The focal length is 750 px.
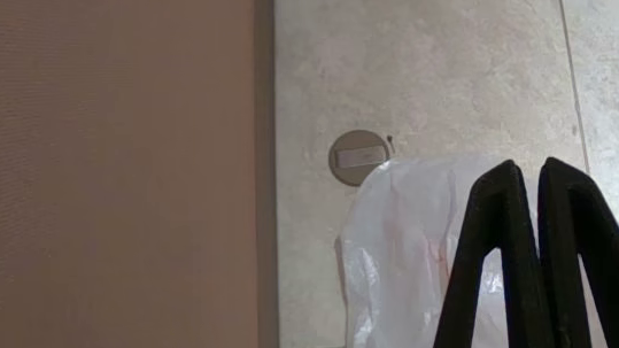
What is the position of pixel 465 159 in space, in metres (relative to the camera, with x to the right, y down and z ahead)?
(0.152, -0.015, 0.724)

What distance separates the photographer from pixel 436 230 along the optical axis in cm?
63.7

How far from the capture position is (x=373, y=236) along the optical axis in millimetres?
651

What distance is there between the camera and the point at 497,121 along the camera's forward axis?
743mm

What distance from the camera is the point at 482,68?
0.772 metres

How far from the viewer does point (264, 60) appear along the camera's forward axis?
2.493 feet

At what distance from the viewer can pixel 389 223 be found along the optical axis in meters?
0.649

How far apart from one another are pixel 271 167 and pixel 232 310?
19.9 cm

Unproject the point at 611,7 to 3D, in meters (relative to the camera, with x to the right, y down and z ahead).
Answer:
(0.328, -0.184, 0.785)

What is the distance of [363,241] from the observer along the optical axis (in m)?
0.654

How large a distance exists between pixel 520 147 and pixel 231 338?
1.141ft

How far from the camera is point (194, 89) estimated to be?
21.80 inches

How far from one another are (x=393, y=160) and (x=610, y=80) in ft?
0.800

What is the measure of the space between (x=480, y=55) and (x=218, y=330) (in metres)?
0.413

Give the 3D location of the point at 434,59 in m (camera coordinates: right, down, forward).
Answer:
(0.131, -0.121, 0.785)

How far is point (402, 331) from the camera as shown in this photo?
61.9 centimetres

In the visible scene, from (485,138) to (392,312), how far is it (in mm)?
216
